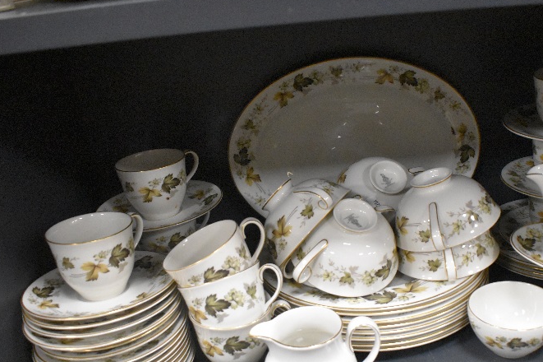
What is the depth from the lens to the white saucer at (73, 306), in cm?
91.2
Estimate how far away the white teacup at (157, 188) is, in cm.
98.7
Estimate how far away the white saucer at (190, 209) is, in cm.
105.7
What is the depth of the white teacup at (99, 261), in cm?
88.9
